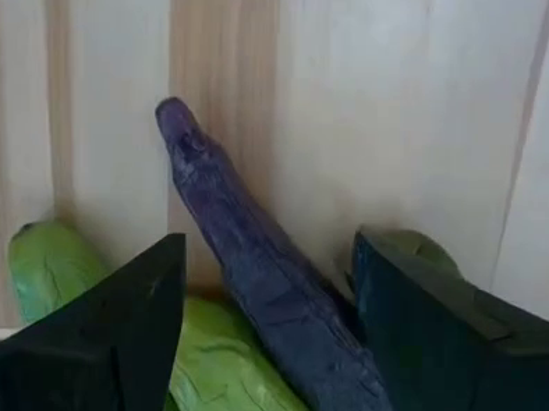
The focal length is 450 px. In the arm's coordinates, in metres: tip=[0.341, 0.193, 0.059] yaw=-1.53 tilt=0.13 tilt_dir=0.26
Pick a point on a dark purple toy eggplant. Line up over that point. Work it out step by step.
Dark purple toy eggplant: pixel (255, 269)
Going straight down, the gripper lands at: (260, 186)
Error right in the picture ≈ -0.002 m
Error up in the picture ≈ -0.022 m
Picture right, in the arm's axes = (cos(yaw), sin(yaw)) = (cos(-1.53), sin(-1.53)) = (0.041, -0.999)
Picture up, in the arm's axes = (-sin(yaw), cos(yaw)) = (0.999, 0.041)
Move = error right * picture right + error up * picture up = -0.002 * (0.041, -0.999) + (-0.022) * (0.999, 0.041) = (-0.022, 0.001) m
New position = tip + move = (0.341, 0.193) + (-0.022, 0.001) = (0.319, 0.194) m
Length of the move = sqrt((-0.022)^2 + 0.001^2) = 0.022 m
Lined up before moving (within 0.02 m)? 0.022 >= 0.02, so no
